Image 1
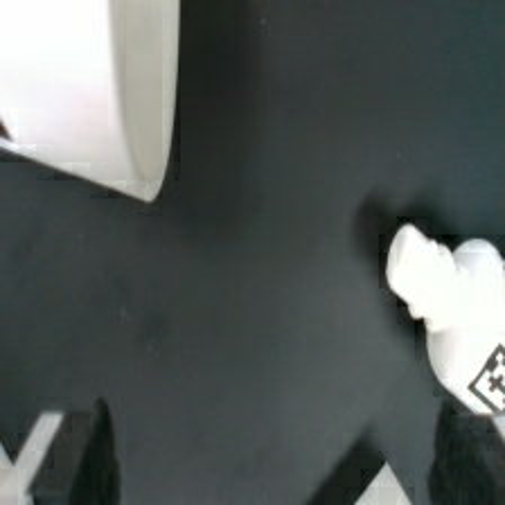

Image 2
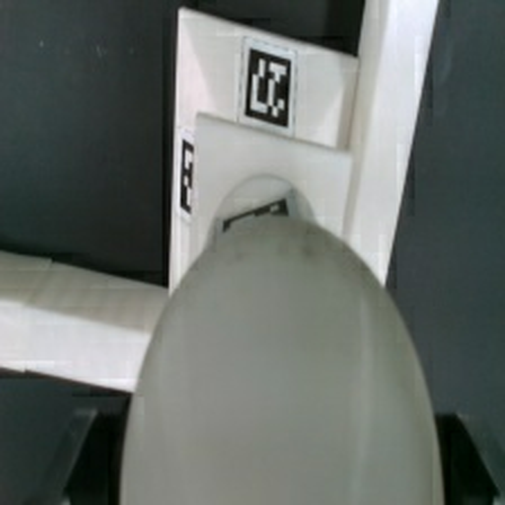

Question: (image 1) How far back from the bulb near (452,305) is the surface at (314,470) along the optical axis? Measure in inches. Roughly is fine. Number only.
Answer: 1

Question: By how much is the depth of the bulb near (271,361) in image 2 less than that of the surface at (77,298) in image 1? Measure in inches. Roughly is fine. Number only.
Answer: 4

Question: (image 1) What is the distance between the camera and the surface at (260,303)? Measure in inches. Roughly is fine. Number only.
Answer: 7

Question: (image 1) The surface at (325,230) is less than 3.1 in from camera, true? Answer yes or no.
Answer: No.

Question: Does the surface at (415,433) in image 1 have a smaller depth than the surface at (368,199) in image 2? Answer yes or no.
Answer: No.

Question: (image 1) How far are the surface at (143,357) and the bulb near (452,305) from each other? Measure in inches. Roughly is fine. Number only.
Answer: 6

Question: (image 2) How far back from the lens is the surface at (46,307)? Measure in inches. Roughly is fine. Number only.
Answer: 7

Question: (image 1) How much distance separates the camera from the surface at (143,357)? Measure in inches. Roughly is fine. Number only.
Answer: 7

